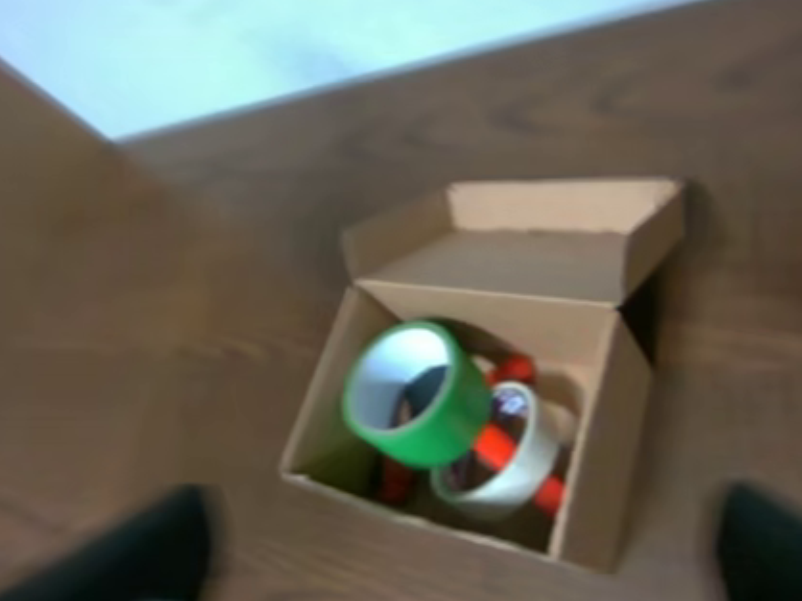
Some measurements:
1. Is the box located at (515,258) beyond a 80 cm straight-line reach from the fingertips of the gripper? Return a boolean.
false
2. What's the sideways direction that gets the gripper in line with the green tape roll?
left
